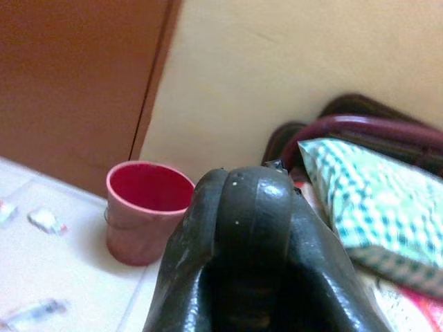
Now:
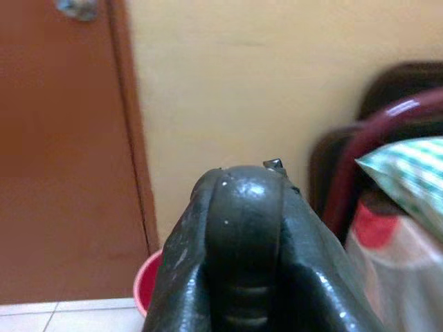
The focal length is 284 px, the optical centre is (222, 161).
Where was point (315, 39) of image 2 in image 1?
[307, 52]
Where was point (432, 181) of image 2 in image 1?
[330, 159]
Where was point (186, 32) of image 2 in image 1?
[223, 8]
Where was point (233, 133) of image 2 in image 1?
[226, 95]
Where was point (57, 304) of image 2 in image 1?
[39, 175]
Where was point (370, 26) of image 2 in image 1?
[346, 60]
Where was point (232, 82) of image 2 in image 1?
[240, 57]
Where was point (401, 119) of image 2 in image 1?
[337, 126]
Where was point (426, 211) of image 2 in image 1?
[319, 176]
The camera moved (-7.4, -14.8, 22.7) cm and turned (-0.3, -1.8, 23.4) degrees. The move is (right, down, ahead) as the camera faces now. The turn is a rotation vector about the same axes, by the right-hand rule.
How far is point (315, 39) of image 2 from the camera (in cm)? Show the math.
Match in image 1: (307, 52)
Lens distortion: small
Without the rotation = (307, 52) rotated by (0.3, 1.8, -23.4) degrees = (265, 23)
Disparity in x = 265 - 315 = -50 px
Pixels from centre = 265 - 222 = 43 px
Depth = (focal length * move right - pixels from centre * move ahead) / disparity = (284 * (-7.4) - 43 * 22.7) / (-50) = (-2101.6 - 976.1) / (-50) = -3077.7 / (-50) = 61.6 cm
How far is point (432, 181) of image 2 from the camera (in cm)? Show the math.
Match in image 1: (330, 159)
Lens distortion: small
Without the rotation = (330, 159) rotated by (0.3, 1.8, -23.4) degrees = (330, 112)
Disparity in x = 330 - 432 = -102 px
Pixels from centre = 330 - 222 = 108 px
Depth = (focal length * move right - pixels from centre * move ahead) / disparity = (284 * (-7.4) - 108 * 22.7) / (-102) = (-2101.6 - 2451.6) / (-102) = -4553.2 / (-102) = 44.6 cm
